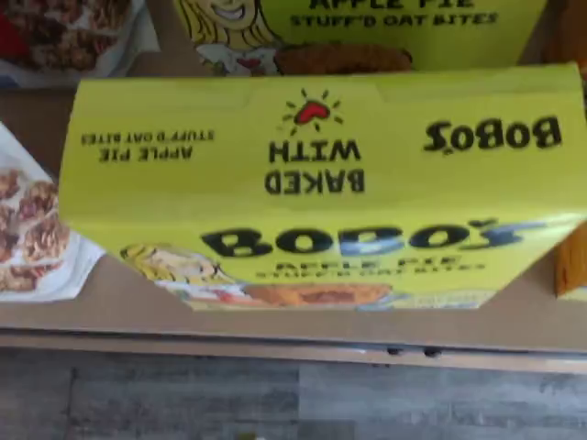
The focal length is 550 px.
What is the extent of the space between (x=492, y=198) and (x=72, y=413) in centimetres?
105.5

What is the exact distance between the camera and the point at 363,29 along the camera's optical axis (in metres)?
0.24

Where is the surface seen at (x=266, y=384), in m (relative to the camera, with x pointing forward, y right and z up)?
(1.009, -0.064, -0.281)

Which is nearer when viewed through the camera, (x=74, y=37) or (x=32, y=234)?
(x=32, y=234)

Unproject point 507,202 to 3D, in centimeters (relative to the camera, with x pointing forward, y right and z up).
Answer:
(15.5, 5.7, 0.8)

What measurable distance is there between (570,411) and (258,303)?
86.7 cm

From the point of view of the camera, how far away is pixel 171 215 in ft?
0.54

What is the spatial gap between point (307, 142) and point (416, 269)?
73 mm

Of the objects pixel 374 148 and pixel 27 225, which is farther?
pixel 27 225

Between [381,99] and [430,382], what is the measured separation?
0.90m

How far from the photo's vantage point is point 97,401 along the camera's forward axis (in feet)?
3.38

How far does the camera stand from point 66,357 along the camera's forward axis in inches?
41.73

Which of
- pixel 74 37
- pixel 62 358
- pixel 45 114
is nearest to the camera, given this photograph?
pixel 74 37

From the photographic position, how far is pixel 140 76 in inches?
13.91

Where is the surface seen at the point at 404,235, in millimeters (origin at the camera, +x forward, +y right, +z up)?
(172, 32, -2)

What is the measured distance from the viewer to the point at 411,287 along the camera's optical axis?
0.779 ft

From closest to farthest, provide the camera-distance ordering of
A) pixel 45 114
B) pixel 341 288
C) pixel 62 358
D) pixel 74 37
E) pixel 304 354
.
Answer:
pixel 341 288 → pixel 74 37 → pixel 45 114 → pixel 304 354 → pixel 62 358

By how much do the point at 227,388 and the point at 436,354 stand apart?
76.6cm

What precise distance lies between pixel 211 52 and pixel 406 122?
0.14m

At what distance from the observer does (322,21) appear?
0.792 feet

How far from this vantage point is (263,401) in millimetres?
1001

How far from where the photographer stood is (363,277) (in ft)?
0.72
